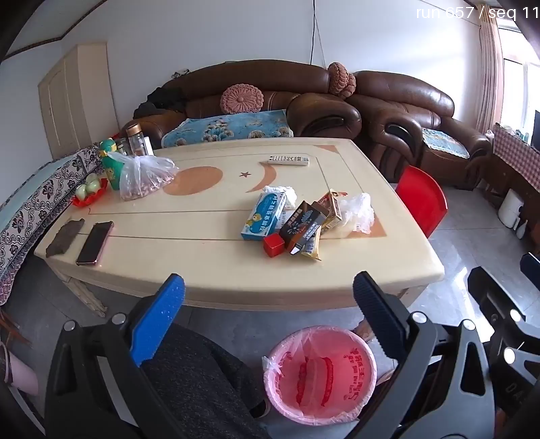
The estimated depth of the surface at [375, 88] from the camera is 1475 mm.
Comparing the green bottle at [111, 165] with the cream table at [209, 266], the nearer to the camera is the cream table.
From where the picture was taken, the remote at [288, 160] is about 678 mm away.
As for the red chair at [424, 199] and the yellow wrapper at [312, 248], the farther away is the red chair.
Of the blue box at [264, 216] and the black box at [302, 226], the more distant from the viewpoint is the blue box.
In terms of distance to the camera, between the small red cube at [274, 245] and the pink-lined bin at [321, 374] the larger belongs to the pink-lined bin.
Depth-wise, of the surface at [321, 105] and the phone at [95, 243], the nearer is the phone at [95, 243].
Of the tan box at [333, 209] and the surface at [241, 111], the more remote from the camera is the surface at [241, 111].
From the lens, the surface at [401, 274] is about 326 mm away.
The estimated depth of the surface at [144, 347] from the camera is 60 mm.
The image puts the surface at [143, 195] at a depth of 579 mm.
